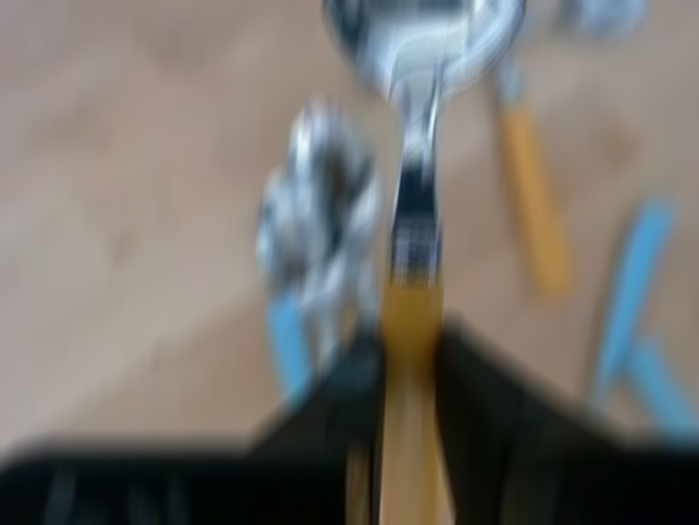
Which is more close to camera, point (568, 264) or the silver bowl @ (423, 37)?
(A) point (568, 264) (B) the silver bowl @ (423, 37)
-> B
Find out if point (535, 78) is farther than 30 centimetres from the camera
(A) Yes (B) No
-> B
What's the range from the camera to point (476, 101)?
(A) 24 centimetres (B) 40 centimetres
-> A
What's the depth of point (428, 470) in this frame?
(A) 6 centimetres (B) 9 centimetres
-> B
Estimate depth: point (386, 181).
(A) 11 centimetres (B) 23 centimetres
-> B
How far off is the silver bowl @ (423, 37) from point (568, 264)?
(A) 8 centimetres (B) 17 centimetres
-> B
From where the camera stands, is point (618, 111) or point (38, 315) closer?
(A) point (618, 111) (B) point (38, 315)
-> B
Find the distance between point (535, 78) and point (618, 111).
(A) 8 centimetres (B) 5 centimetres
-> B
